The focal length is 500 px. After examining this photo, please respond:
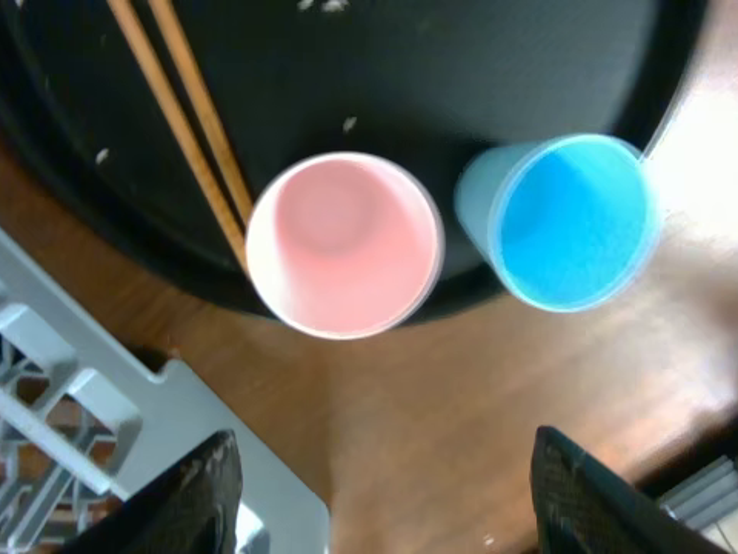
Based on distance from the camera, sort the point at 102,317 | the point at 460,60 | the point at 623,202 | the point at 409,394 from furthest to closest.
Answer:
1. the point at 409,394
2. the point at 102,317
3. the point at 460,60
4. the point at 623,202

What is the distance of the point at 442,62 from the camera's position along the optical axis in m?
0.26

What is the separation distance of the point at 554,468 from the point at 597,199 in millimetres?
189

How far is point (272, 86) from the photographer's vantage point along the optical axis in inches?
9.99

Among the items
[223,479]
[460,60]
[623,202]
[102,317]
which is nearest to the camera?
[223,479]

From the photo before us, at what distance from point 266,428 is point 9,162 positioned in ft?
0.67

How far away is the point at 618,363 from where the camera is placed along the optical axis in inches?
13.67

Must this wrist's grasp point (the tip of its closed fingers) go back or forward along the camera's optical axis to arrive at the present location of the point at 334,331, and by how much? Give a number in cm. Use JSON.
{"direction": "forward", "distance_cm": 11.5}

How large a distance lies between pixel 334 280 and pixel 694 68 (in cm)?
22.8

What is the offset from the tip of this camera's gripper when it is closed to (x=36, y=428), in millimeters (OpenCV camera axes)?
(-129, 23, 97)

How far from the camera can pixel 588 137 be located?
0.643 ft

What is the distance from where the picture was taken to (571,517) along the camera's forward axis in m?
0.08

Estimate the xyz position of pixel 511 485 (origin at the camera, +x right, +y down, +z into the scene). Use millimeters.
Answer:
(107, 157, 370)

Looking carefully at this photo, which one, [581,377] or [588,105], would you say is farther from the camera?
[581,377]

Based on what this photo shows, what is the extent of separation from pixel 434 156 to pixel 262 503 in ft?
0.71

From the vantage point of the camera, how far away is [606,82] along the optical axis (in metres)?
0.28

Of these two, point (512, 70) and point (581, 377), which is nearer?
point (512, 70)

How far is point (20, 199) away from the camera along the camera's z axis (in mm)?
259

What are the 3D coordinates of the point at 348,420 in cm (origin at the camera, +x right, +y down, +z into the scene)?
(-1.3, 9.5, 33.1)

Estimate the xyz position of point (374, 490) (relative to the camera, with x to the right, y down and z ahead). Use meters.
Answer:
(0.004, 0.151, 0.353)

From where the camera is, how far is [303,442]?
332 millimetres

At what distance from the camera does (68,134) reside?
248 mm

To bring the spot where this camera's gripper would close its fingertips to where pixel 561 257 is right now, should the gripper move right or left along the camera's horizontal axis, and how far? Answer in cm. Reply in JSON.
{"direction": "right", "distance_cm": 9.4}

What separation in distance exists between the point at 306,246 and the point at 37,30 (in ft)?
0.52

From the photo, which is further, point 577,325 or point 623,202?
point 577,325

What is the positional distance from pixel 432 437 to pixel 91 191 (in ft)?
0.84

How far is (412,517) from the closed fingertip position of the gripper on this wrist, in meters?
0.31
